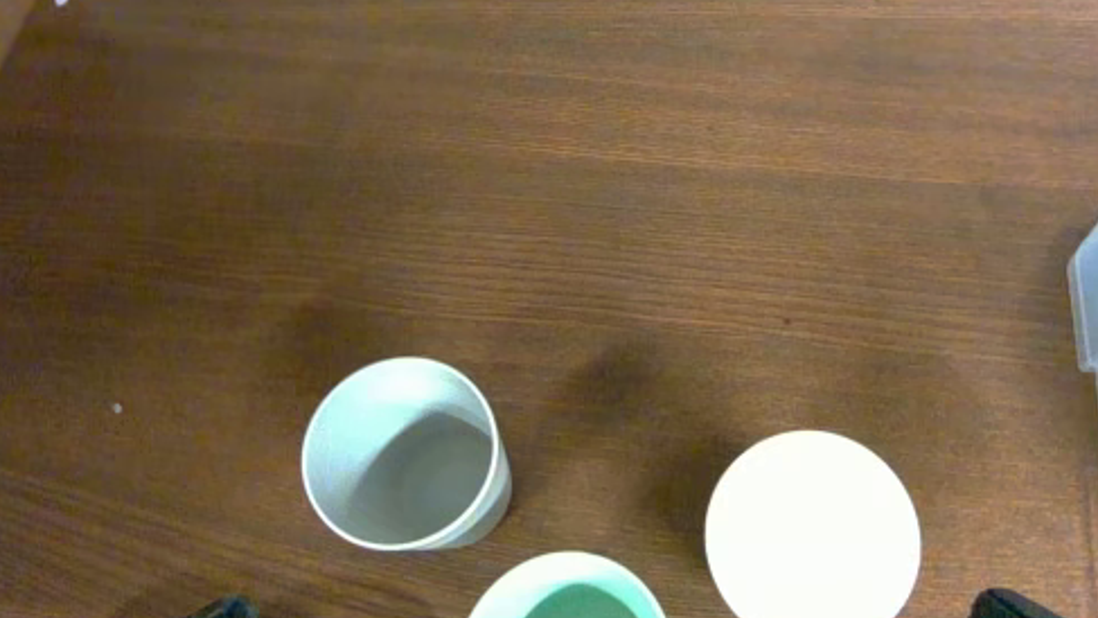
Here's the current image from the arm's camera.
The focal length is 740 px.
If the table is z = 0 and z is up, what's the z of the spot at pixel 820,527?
About 3.4 inches
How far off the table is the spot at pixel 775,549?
About 3.4 inches
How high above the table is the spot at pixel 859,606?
About 3.4 inches
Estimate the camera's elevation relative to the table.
About 14.1 inches
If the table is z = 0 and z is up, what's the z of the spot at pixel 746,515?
About 3.4 inches
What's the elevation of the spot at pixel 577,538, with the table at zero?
About 0.0 inches
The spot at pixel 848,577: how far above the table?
About 3.4 inches
